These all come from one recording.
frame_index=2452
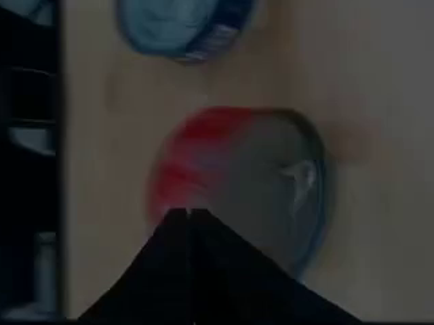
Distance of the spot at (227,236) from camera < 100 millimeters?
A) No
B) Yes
B) Yes
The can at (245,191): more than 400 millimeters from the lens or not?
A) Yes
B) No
B) No
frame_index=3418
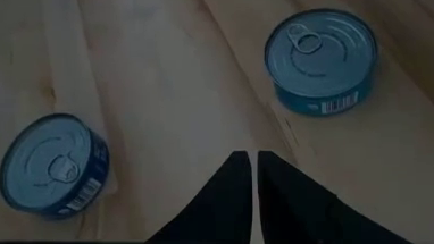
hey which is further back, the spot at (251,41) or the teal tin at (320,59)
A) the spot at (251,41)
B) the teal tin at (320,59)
A) the spot at (251,41)
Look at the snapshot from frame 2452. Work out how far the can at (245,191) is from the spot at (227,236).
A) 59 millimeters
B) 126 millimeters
B) 126 millimeters
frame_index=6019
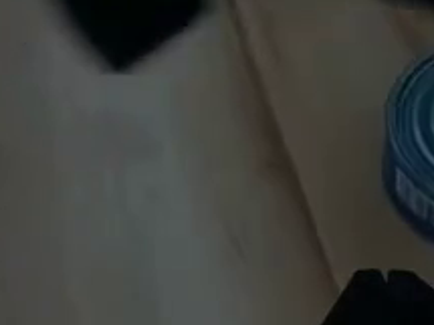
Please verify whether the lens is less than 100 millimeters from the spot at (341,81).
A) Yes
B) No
B) No
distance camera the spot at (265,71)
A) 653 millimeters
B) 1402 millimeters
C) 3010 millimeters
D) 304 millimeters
D) 304 millimeters
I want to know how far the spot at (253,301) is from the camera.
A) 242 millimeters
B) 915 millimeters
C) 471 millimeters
A) 242 millimeters
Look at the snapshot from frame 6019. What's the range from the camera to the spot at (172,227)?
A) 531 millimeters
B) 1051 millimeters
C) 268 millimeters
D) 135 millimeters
C) 268 millimeters
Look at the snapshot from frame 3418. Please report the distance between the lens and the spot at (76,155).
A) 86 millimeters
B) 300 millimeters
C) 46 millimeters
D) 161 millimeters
B) 300 millimeters
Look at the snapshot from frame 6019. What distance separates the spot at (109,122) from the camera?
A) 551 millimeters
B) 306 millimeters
B) 306 millimeters
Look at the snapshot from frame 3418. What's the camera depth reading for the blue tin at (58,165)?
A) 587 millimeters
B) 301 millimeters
B) 301 millimeters
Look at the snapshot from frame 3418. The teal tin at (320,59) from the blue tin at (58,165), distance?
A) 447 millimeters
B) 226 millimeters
B) 226 millimeters
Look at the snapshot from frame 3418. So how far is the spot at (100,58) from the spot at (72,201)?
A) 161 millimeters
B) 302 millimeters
A) 161 millimeters
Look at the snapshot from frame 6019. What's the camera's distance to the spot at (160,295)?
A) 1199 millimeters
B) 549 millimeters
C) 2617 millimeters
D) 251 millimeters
D) 251 millimeters
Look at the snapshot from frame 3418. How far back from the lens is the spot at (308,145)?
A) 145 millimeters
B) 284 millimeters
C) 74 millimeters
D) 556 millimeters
B) 284 millimeters
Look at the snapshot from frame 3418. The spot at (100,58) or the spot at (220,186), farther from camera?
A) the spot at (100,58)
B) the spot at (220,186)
A) the spot at (100,58)
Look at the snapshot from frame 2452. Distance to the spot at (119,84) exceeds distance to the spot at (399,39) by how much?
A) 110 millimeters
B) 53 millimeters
A) 110 millimeters
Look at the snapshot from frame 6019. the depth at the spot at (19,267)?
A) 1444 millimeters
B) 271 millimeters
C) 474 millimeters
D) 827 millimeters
B) 271 millimeters
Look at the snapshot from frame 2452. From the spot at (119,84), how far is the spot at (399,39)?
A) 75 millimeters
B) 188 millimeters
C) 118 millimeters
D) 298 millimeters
B) 188 millimeters
